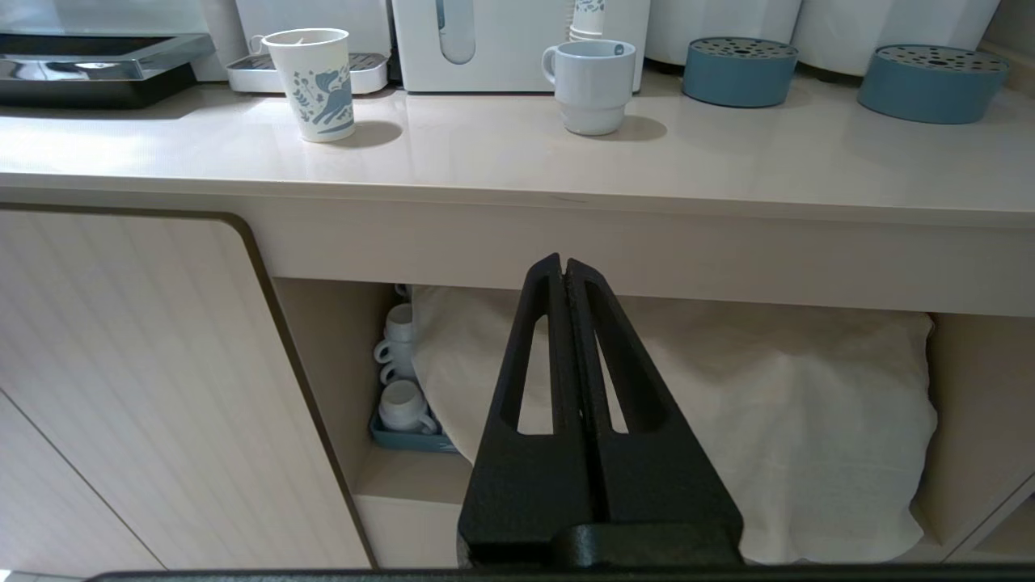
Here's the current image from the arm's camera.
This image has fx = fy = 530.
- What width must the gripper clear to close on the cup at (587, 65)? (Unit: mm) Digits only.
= 73
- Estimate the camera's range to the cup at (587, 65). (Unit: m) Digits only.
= 0.476
